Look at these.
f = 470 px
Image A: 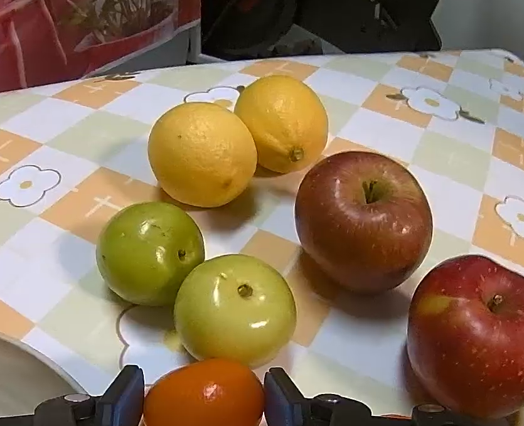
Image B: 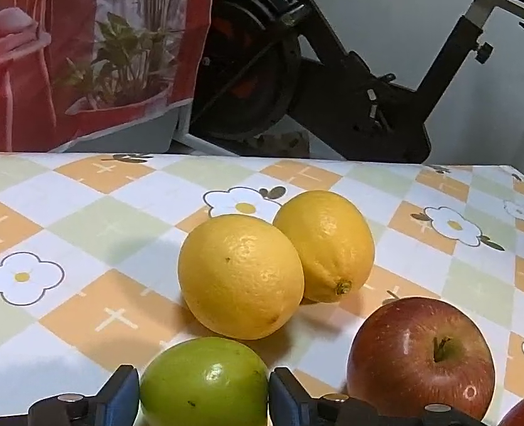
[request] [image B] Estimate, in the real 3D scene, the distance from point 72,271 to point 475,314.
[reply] 24.8 cm.
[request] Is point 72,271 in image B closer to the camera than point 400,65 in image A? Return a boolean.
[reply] True
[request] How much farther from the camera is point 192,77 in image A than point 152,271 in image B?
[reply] 13.8 cm.
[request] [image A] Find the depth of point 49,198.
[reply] 26.3 cm.
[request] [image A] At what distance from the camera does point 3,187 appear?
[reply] 26.8 cm.
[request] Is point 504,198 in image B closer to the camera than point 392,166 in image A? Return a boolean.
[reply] False
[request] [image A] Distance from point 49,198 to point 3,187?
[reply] 3.8 cm.
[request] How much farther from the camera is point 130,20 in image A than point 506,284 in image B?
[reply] 71.2 cm.
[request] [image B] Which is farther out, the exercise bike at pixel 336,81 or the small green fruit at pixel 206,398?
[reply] The exercise bike.
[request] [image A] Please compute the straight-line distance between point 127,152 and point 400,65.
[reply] 29.3 cm.
